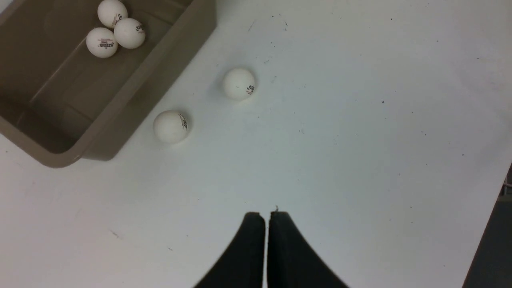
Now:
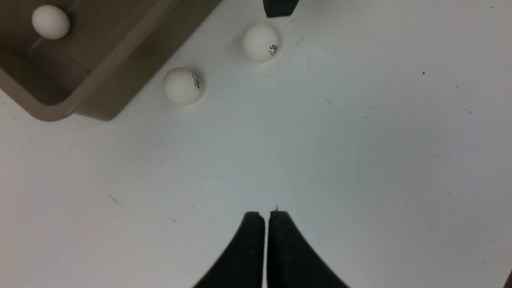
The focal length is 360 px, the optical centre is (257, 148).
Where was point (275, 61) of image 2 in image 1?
[253, 98]
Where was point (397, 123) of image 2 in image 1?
[362, 147]
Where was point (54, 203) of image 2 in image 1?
[60, 241]
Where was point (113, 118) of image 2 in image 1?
[111, 159]
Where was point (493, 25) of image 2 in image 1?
[439, 56]
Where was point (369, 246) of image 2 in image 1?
[345, 258]
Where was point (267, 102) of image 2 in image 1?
[248, 136]
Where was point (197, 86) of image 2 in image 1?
[185, 126]
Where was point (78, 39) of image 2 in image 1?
[74, 89]
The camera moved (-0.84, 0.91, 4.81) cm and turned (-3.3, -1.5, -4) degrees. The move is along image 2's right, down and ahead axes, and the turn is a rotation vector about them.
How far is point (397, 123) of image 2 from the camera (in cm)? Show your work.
In image 1: (362, 147)
Lens distortion: small
Without the rotation = (362, 147) rotated by (3.3, 1.5, 4) degrees = (373, 134)
Shift in x = 373 - 397 = -24 px
Pixels from centre = 373 - 257 = 116 px
Depth = (focal length * move right - pixels from centre * move ahead) / shift = (360 * (-0.84) - 116 * 4.81) / (-24) = (-302.4 - 557.96) / (-24) = -860.36 / (-24) = 35.8 cm
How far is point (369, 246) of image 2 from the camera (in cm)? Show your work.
In image 1: (345, 258)
Lens distortion: small
Without the rotation = (345, 258) rotated by (3.3, 1.5, 4) degrees = (346, 242)
Shift in x = 346 - 369 = -23 px
Pixels from centre = 346 - 257 = 89 px
Depth = (focal length * move right - pixels from centre * move ahead) / shift = (360 * (-0.84) - 89 * 4.81) / (-23) = (-302.4 - 428.09) / (-23) = -730.49 / (-23) = 31.8 cm
